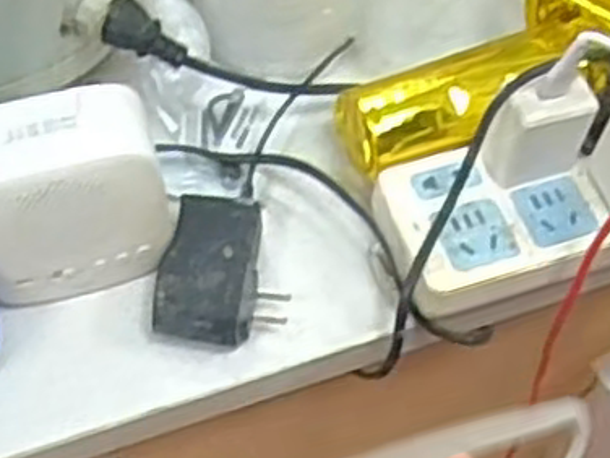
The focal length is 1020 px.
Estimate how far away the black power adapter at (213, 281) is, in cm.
47.8
